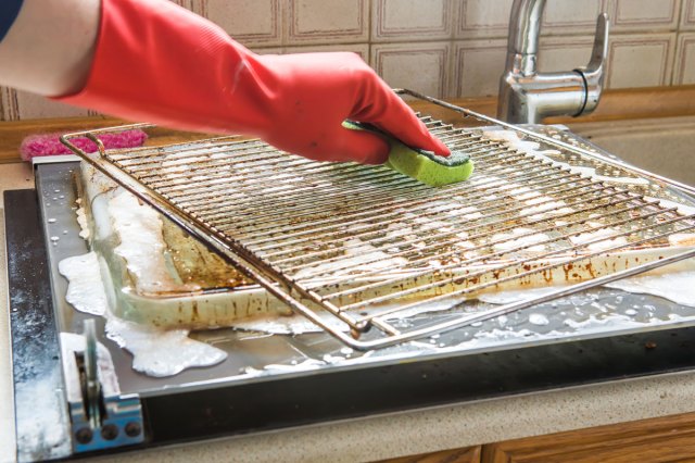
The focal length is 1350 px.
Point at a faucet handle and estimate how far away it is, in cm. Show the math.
Location: (596, 65)
Opposite edges: (588, 113), (605, 13)
Apparent size = sqrt((605 - 588)^2 + (113 - 13)^2) = 101 px
Actual size: about 10.0 cm
Distance = focal length * actual size / apparent size = 1350 * 10.0 / 101 = 133.7 cm
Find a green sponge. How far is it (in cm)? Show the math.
Location: (424, 161)
Opposite edges: (343, 124), (467, 178)
Apparent size = sqrt((467 - 343)^2 + (178 - 124)^2) = 135 px
Actual size: about 10.6 cm
Distance = focal length * actual size / apparent size = 1350 * 10.6 / 135 = 106.0 cm
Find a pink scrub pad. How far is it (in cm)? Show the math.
Location: (81, 142)
Opposite edges: (20, 148), (147, 137)
Apparent size = sqrt((147 - 20)^2 + (148 - 137)^2) = 127 px
Actual size: about 11.6 cm
Distance = focal length * actual size / apparent size = 1350 * 11.6 / 127 = 123.3 cm
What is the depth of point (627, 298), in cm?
93.0
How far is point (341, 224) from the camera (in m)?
0.980
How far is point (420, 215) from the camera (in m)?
1.006
